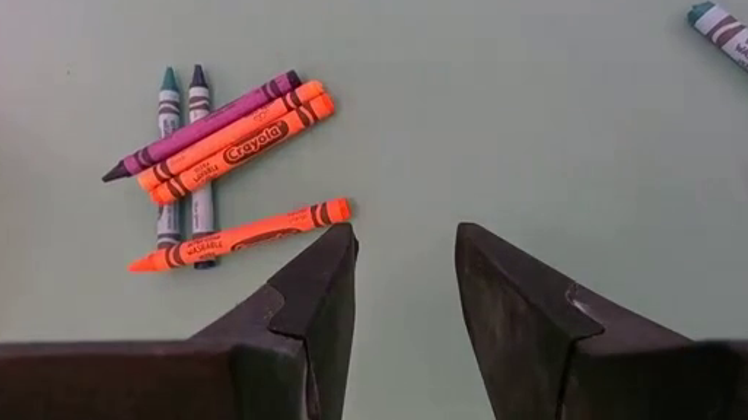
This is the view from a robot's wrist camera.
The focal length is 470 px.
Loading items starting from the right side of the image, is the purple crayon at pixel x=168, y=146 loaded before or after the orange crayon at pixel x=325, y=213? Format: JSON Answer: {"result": "after"}
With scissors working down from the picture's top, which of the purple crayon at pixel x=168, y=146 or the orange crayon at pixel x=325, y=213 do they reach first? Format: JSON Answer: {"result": "the purple crayon"}
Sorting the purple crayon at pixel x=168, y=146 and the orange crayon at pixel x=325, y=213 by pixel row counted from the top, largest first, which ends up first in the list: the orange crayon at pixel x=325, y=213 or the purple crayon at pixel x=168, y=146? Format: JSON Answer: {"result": "the orange crayon"}
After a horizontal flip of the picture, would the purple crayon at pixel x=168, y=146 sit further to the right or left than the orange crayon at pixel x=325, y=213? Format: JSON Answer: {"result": "right"}
